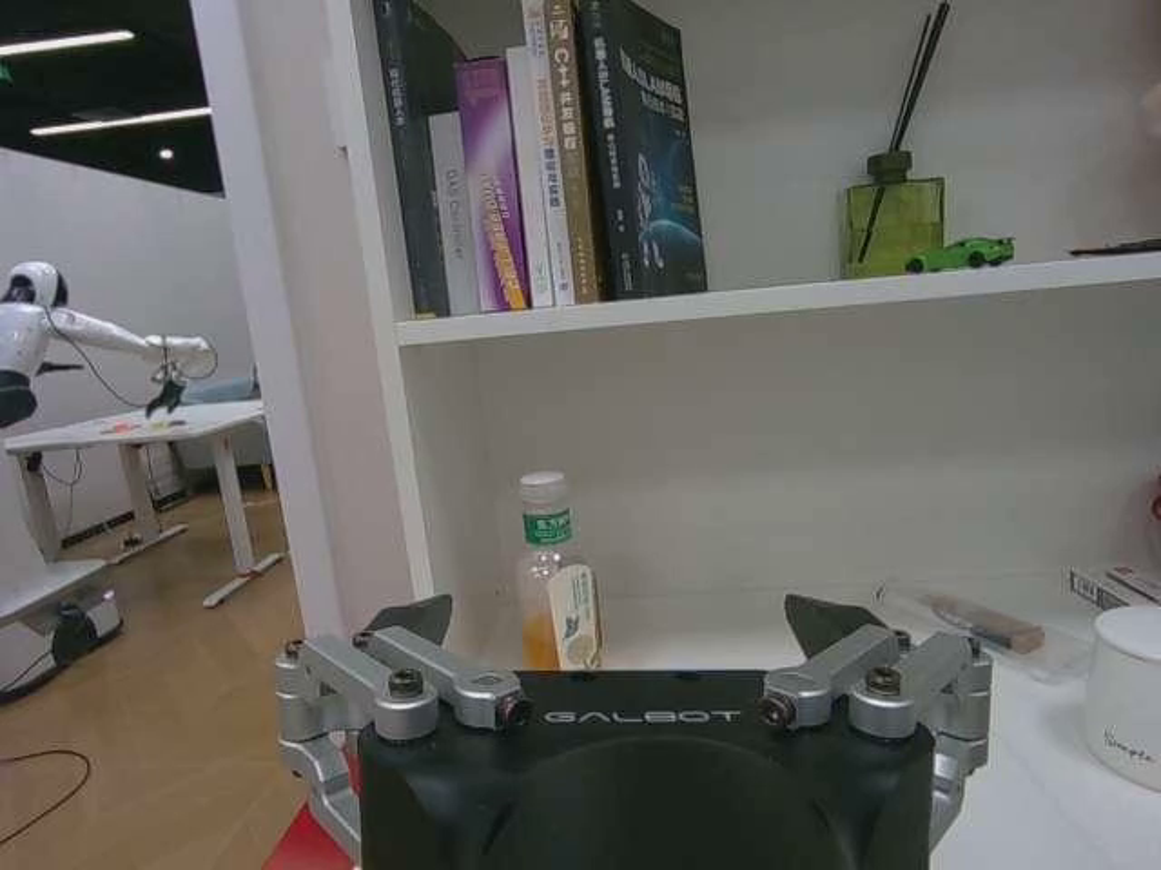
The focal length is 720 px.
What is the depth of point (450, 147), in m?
0.600
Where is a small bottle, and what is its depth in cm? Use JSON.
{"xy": [554, 579], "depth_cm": 60.2}
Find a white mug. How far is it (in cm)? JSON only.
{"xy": [1121, 711], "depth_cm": 47.1}
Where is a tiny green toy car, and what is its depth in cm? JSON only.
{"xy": [969, 252], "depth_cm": 54.6}
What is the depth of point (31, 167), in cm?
344.2
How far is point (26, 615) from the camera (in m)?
2.390
